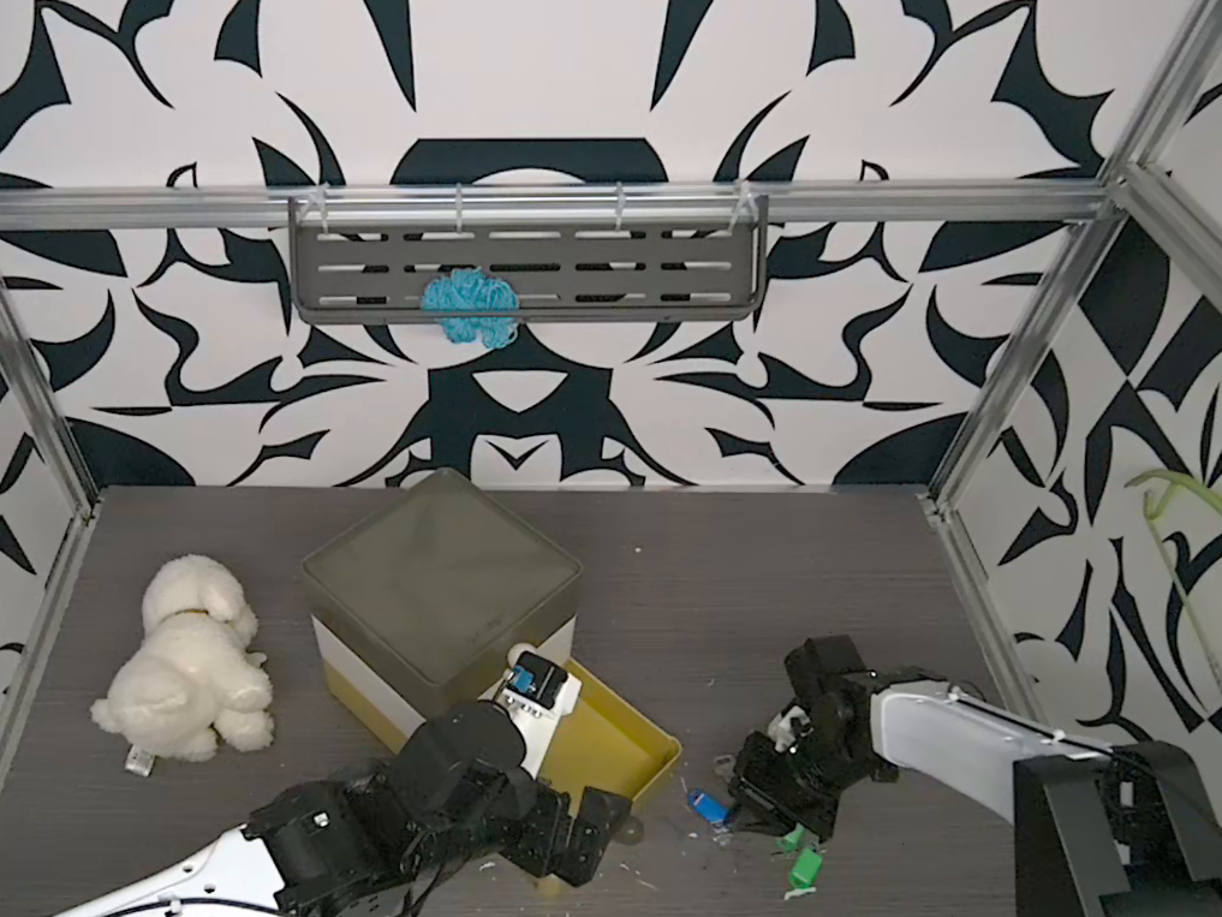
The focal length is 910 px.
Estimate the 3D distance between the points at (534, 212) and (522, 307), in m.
0.097
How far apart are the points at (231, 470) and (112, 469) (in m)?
0.170
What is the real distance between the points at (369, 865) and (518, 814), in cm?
10.0
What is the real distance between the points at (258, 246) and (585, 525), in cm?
54.3
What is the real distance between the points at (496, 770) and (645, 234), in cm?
66.4
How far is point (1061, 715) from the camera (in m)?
1.055
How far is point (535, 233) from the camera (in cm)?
95.7
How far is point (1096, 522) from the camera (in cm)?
99.3
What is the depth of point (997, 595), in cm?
117.8
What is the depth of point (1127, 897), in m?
0.476
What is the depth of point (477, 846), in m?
0.594
